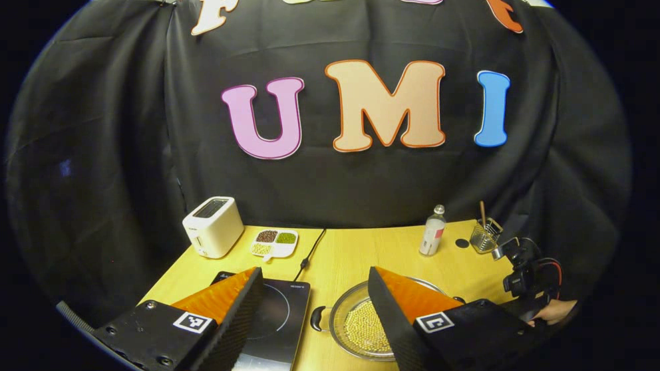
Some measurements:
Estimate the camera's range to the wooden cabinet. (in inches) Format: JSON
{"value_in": null}
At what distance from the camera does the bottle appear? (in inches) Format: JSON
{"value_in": 21.2}
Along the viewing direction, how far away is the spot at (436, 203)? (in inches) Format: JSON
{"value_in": 27.2}
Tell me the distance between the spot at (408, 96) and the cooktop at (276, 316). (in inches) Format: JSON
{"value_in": 28.4}
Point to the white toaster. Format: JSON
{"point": [213, 234]}
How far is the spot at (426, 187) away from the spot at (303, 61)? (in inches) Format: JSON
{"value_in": 23.5}
